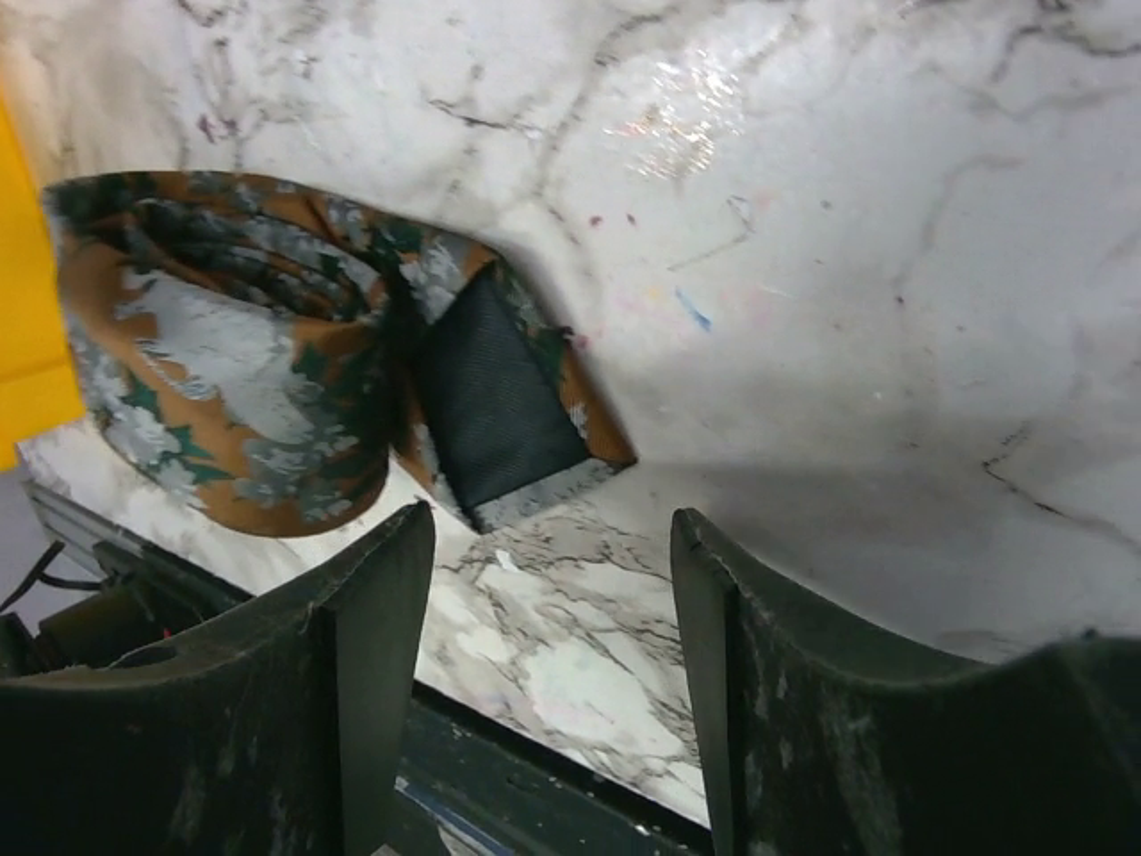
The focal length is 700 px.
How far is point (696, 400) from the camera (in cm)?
14.4
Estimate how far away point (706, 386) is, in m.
0.141
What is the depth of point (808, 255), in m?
0.118
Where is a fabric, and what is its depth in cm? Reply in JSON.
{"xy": [268, 329], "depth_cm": 15.0}
